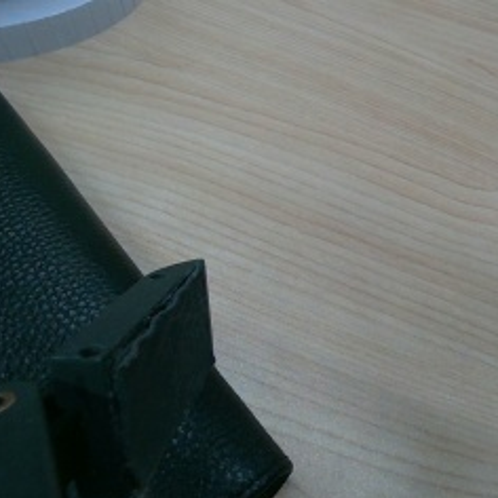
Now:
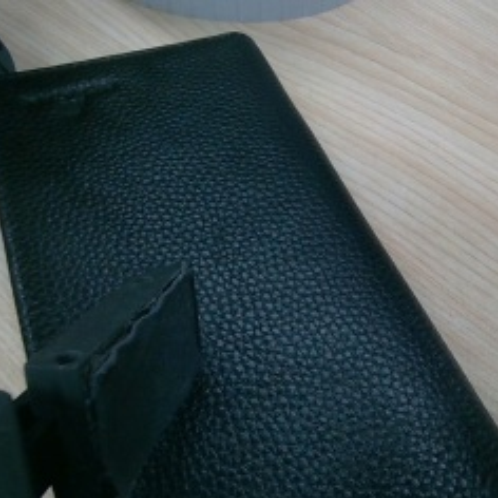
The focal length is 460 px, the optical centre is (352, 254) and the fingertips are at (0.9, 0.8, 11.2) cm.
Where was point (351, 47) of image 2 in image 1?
[111, 69]
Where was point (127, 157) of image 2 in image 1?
out of view
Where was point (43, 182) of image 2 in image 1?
out of view
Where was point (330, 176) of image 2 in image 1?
[72, 202]
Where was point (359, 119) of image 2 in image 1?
[119, 135]
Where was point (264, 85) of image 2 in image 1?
out of view
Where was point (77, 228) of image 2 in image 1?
out of view
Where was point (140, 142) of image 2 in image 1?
out of view
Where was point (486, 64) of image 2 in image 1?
[252, 61]
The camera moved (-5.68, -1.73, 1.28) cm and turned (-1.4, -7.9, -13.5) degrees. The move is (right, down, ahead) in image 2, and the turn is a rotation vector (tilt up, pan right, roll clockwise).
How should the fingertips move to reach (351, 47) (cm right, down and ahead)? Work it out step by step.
Same point in image 1: (111, 69)
Lens distortion: small
With the camera's turn undone = (111, 69) rotated by (1.4, 7.9, 13.5) degrees = (232, 24)
Shift in x = 232 − 351 = -119 px
Pixels from centre = 232 − 352 = -120 px
Depth = (focal length × move right − pixels from centre × move ahead) / shift = (460 × (-5.68) − (-120) × 1.28) / (-119) = (-2612.8 − (-153.6)) / (-119) = -2459.2 / (-119) = 20.7 cm
Right of the camera = (x − centre x) × depth / focal length = (351 − 352) × 20.7 / 460 = 0.0 cm
Down from the camera = (y − centre y) × depth / focal length = (47 − 254) × 20.7 / 460 = -9.3 cm
Offset = (right, down, depth) − fingertips = (0.0, -9.3, 20.7) − (0.9, 0.8, 11.2) = (-0.9, -10.1, 9.5) cm
Would the fingertips close on that exact spot? no
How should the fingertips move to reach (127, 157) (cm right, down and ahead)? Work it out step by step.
Same point in image 1: out of view, so can't triangulate
Depth ≈ 13.4 cm
Right of the camera = (x − centre x) × depth / focal length = (127 − 352) × 13.4 / 460 = -6.6 cm
Down from the camera = (y − centre y) × depth / focal length = (157 − 254) × 13.4 / 460 = -2.8 cm
Offset = (right, down, depth) − fingertips = (-6.6, -2.8, 13.4) − (0.9, 0.8, 11.2) = (-7.5, -3.6, 2.2) cm
Would the fingertips close on that exact spot? no
